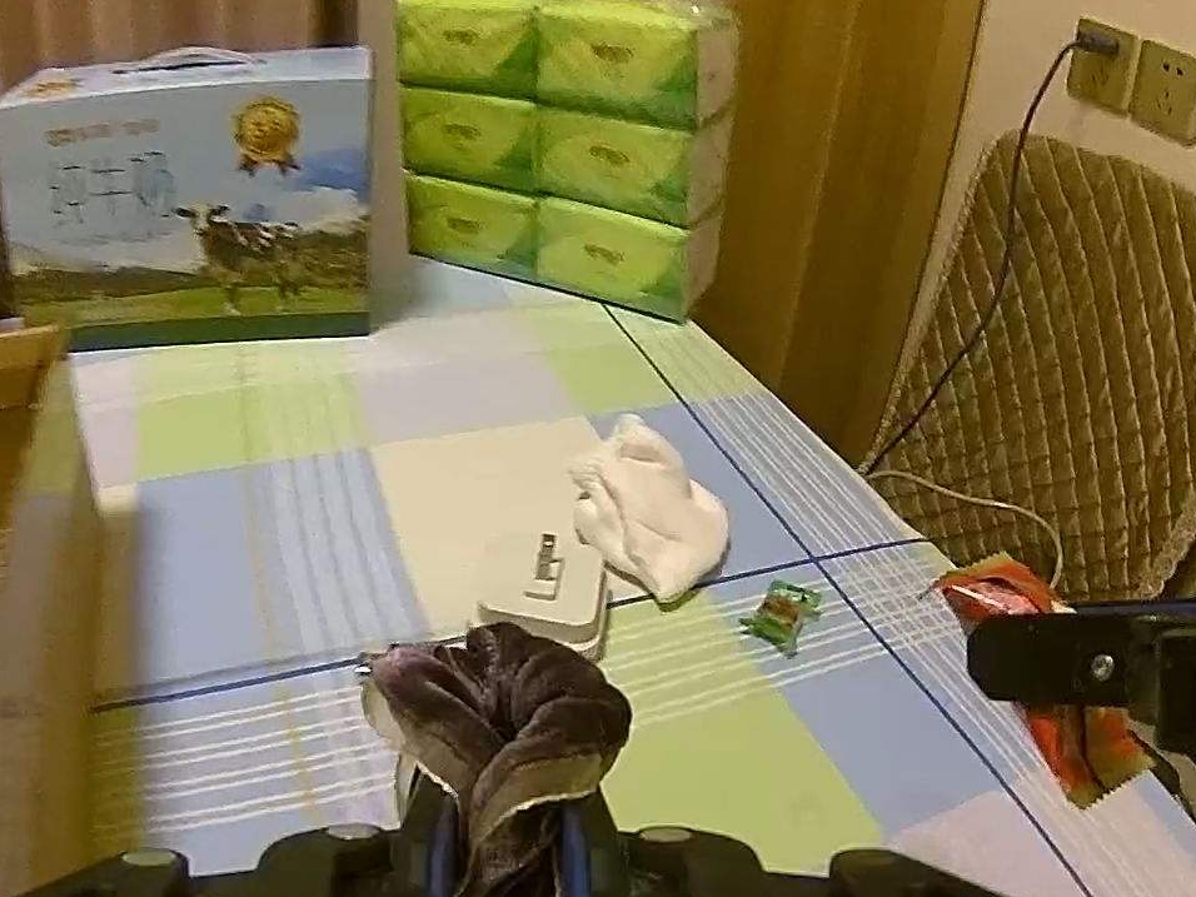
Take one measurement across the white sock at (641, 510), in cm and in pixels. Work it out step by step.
True span ≈ 9.2 cm
Endpoints: (589, 450), (703, 581)
Span in pixels = √((703 − 589)² + (581 − 450)²) = 174 px
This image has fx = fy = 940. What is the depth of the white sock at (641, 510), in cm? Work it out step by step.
Depth = focal length × true span / span in pixels = 940 × 9.2 / 174 = 49.7 cm
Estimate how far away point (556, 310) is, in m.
0.746
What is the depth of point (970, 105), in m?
0.903
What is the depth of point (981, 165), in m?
0.852
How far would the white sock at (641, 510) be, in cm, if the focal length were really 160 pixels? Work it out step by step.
Depth = focal length × true span / span in pixels = 160 × 9.2 / 174 = 8.5 cm
